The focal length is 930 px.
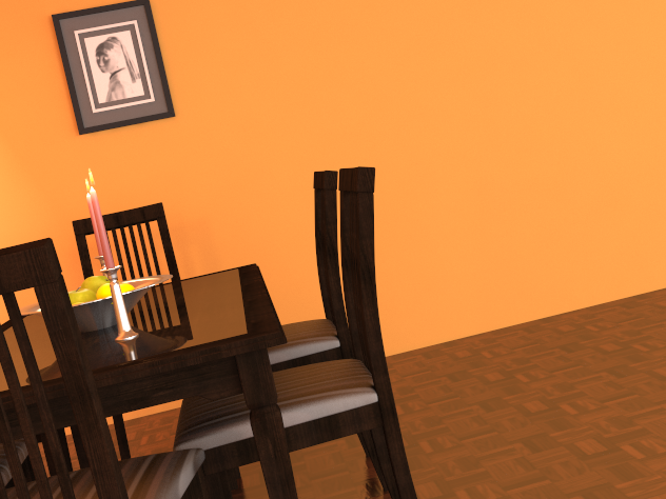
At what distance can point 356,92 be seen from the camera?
3696mm

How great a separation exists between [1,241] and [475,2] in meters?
2.06

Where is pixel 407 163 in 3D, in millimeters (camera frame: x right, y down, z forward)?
(299, -346, 3740)

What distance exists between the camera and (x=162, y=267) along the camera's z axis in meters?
3.66

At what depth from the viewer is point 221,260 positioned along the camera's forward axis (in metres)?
3.69

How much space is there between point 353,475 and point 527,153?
5.92 feet

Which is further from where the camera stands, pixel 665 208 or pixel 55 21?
pixel 665 208

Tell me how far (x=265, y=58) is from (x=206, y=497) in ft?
7.78

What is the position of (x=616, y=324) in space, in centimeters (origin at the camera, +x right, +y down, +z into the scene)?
(106, 28, 346)

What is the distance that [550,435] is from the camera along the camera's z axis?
2.44 meters

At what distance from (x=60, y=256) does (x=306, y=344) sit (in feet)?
5.49

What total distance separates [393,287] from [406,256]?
14cm

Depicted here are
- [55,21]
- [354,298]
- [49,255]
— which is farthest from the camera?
[55,21]

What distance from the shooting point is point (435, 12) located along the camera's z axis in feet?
12.2

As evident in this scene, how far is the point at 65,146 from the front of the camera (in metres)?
3.59

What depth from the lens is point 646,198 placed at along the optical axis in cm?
386

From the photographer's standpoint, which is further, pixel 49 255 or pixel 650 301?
pixel 650 301

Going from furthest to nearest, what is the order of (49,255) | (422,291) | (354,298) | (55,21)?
(422,291) > (55,21) > (354,298) > (49,255)

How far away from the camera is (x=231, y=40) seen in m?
3.63

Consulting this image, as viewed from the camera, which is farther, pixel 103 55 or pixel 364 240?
pixel 103 55

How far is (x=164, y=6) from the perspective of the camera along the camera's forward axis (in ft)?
11.8

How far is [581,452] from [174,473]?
3.89 feet

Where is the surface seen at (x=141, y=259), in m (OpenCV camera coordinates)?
(-0.73, 0.04, 3.65)
